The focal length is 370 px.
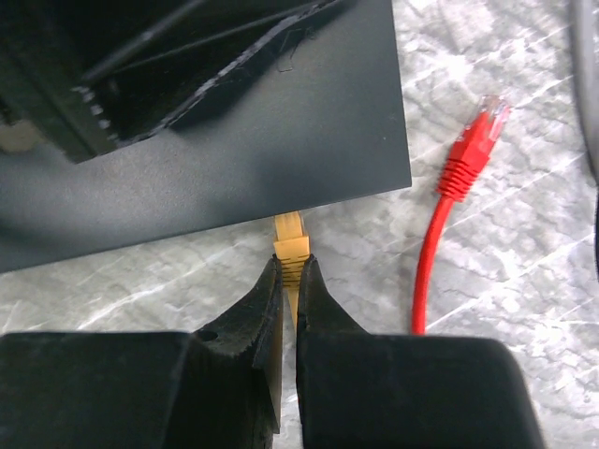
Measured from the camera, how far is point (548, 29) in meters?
0.145

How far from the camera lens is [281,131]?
125mm

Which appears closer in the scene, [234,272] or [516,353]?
[234,272]

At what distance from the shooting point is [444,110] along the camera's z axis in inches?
5.82

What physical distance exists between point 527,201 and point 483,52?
67mm

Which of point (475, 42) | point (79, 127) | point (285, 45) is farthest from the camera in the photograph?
point (475, 42)

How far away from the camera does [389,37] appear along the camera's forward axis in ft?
0.404

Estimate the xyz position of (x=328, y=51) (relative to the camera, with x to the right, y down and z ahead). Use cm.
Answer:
(0.7, -5.6, 12.0)

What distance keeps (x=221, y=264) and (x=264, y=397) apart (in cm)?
9.3

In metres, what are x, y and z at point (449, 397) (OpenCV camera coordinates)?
(0.012, 0.015, 0.031)

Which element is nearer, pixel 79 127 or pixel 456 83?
pixel 79 127

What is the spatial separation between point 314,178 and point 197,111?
0.147 ft

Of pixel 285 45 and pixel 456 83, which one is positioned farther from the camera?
pixel 456 83

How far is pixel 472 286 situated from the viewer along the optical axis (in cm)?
17.1

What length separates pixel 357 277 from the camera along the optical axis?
16.1 cm

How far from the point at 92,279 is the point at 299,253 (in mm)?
85

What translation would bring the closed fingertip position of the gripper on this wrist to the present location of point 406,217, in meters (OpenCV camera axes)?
(0.048, -0.021, 0.008)

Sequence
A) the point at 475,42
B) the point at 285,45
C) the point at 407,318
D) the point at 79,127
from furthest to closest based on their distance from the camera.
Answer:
1. the point at 407,318
2. the point at 475,42
3. the point at 285,45
4. the point at 79,127

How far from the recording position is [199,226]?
5.14 inches

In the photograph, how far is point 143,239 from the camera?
5.13 inches

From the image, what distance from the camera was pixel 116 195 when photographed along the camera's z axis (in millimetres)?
124

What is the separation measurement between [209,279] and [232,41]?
9.7cm

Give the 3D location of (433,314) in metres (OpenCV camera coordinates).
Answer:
(0.060, 0.043, 0.172)

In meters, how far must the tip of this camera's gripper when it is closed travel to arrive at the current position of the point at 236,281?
0.025

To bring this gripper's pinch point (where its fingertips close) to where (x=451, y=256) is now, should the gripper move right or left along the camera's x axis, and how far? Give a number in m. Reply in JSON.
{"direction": "right", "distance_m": 0.071}

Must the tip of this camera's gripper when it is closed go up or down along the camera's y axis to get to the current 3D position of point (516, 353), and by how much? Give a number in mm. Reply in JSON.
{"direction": "down", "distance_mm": 47}

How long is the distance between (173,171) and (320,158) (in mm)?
50
